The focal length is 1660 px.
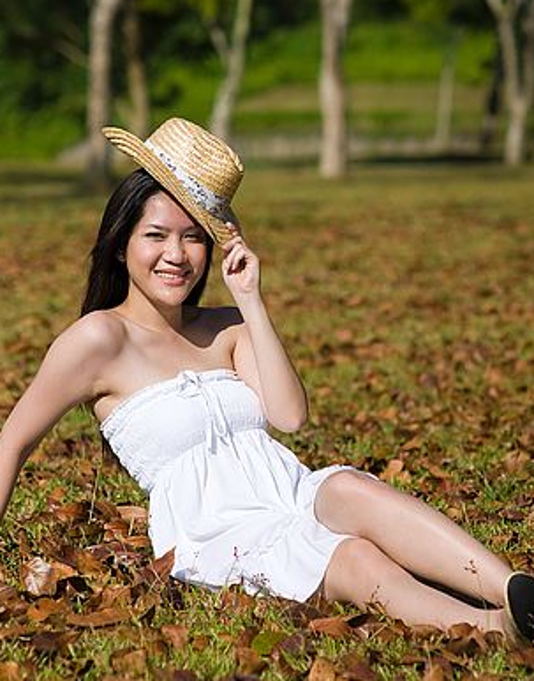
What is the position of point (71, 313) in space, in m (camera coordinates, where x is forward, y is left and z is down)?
(13.27, 1.56, -0.22)

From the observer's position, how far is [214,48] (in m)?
54.2

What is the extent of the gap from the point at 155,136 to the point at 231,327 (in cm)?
80

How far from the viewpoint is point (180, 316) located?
5.89 m

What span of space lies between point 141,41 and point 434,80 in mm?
27680

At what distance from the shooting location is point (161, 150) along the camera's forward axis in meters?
5.53

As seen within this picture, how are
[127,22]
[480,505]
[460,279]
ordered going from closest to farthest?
[480,505]
[460,279]
[127,22]

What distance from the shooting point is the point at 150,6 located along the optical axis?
4636 cm

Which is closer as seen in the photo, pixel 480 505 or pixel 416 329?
pixel 480 505

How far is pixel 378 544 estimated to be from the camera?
16.6 feet

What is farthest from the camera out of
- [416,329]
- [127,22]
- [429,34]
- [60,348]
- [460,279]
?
[429,34]

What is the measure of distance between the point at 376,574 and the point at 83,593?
3.47 feet

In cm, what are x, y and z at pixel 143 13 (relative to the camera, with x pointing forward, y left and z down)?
(5074, 378, -1001)

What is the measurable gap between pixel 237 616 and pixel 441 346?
22.4ft

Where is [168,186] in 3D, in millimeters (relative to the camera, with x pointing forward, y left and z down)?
(5466, 325, -508)

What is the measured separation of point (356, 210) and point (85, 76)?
34.9 metres

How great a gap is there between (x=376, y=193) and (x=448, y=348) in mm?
17785

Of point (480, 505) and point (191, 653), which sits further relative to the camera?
point (480, 505)

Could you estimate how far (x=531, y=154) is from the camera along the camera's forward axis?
51.8 meters

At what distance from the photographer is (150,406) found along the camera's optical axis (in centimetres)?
565

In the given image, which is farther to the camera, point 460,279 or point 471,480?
point 460,279

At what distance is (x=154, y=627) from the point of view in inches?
199

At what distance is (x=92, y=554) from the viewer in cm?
583
